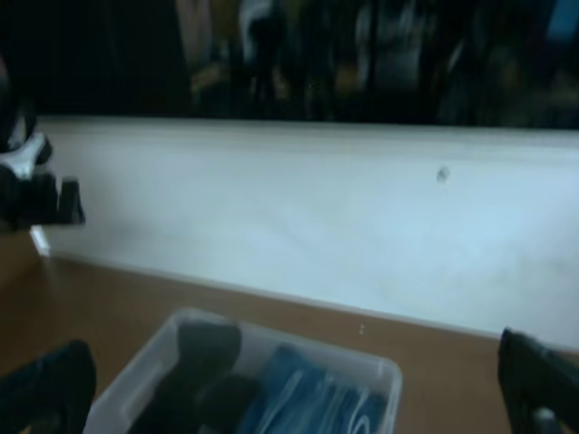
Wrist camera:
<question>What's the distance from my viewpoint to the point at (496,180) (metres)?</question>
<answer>0.630 metres</answer>
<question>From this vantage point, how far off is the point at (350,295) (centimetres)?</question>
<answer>84.3 centimetres</answer>
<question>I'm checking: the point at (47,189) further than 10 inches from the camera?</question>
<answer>yes</answer>
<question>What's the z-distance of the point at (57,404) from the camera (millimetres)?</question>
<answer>79 millimetres</answer>
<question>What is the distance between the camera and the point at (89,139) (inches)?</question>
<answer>34.4 inches</answer>
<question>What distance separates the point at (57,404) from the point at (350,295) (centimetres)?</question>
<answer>79.6 centimetres</answer>
